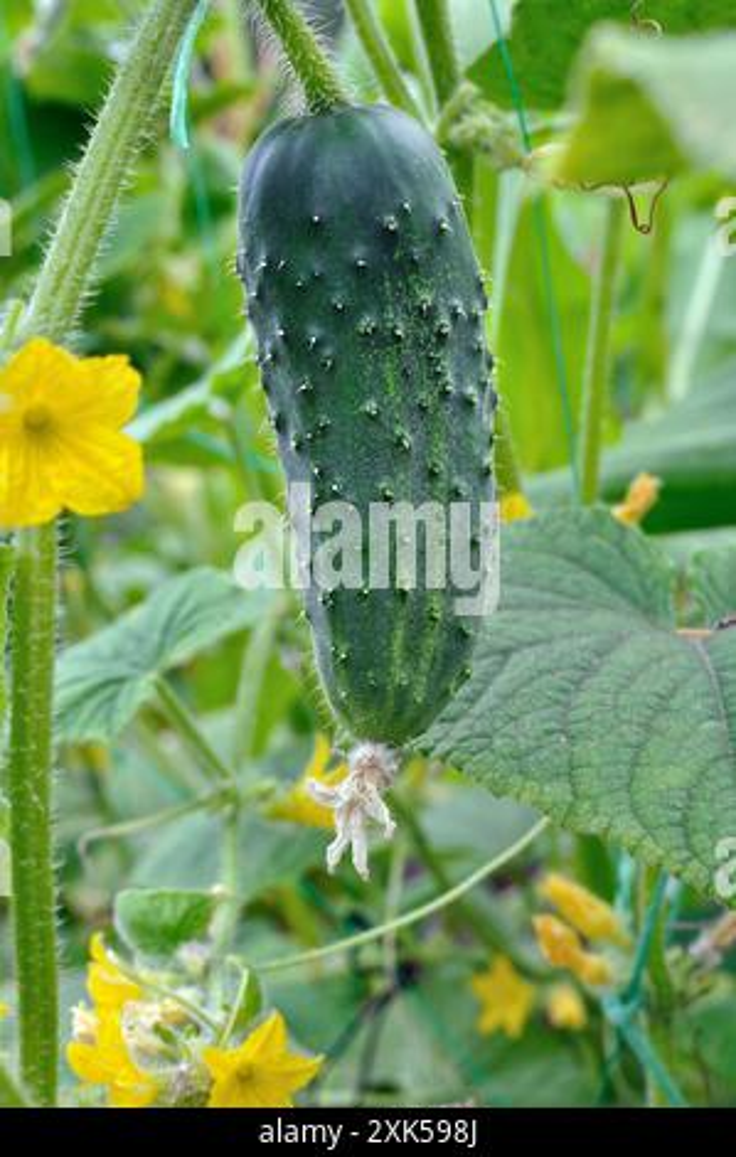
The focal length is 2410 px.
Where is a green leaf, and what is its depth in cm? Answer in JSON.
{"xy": [146, 651], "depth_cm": 64.4}
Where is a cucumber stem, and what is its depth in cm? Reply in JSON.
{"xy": [599, 353], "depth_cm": 62.1}
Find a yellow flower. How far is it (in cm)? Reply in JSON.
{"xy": [259, 1069], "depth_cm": 48.9}
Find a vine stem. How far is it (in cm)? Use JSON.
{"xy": [33, 811], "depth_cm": 47.4}
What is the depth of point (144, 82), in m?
0.455
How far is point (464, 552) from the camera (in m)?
0.445
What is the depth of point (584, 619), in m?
0.524
